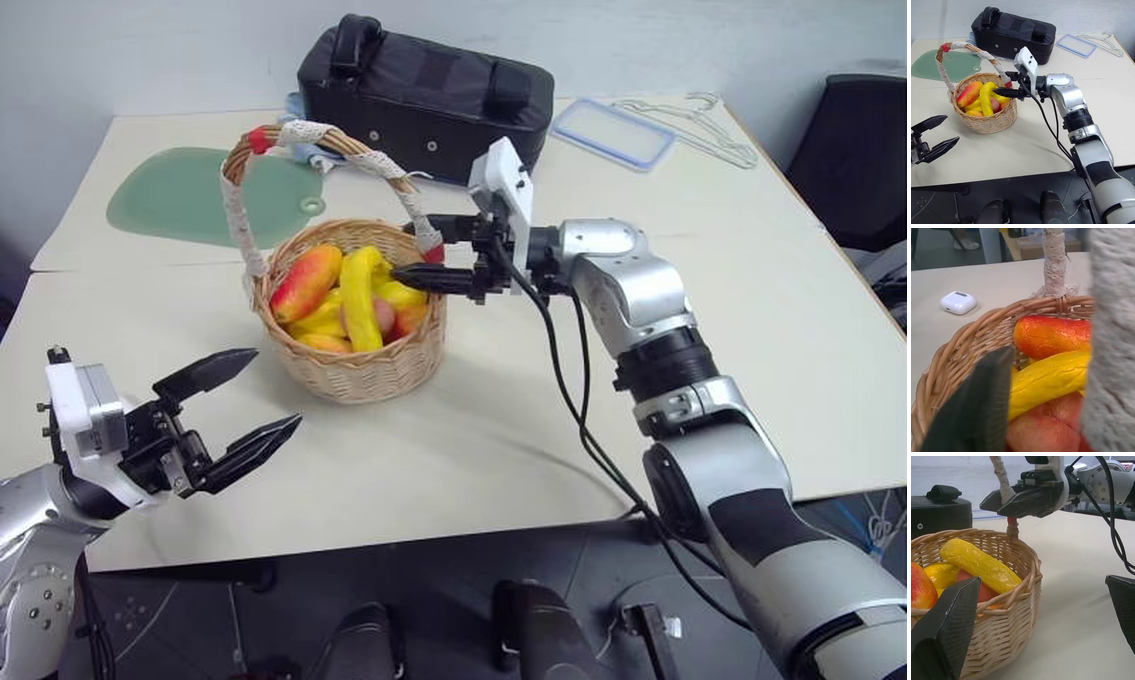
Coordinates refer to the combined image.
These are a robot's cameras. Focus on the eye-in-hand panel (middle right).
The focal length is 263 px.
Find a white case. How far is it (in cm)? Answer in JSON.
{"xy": [958, 302], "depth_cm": 42.8}
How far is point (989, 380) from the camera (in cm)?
7.5
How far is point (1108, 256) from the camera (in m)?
0.061
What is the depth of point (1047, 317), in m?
0.239
